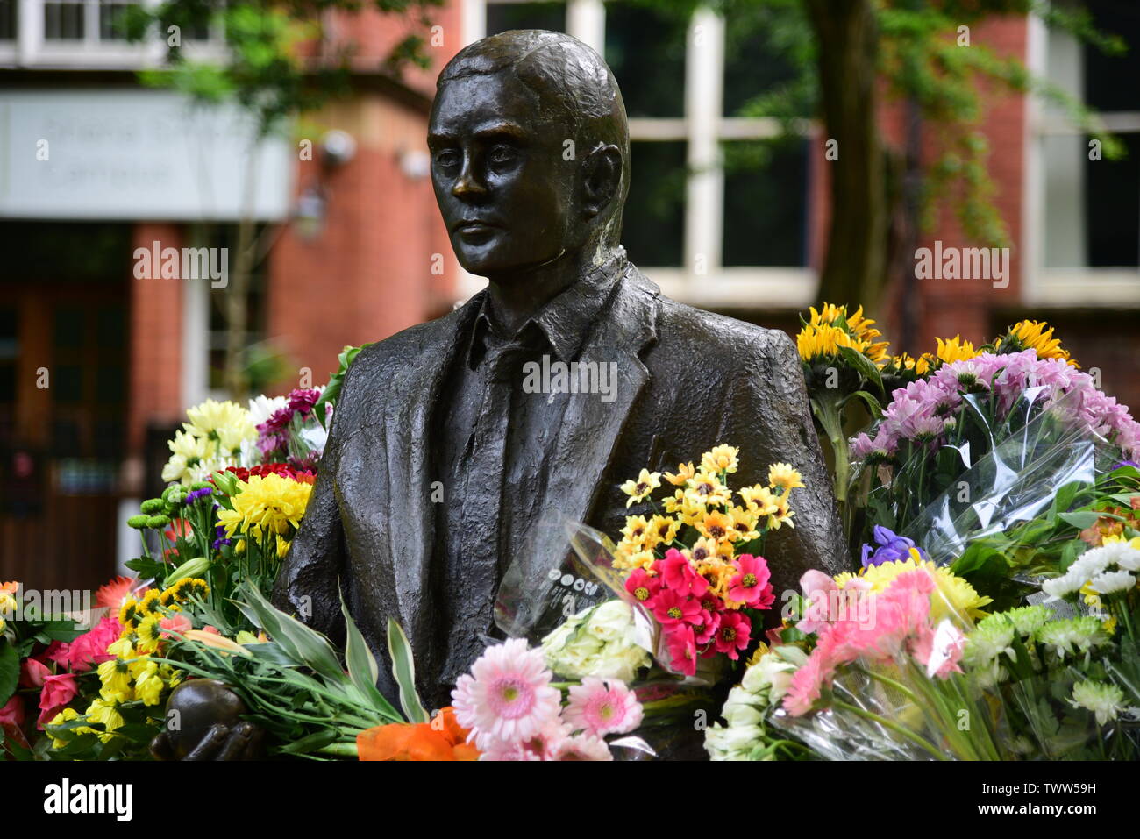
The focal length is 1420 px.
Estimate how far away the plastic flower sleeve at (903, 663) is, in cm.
220.1
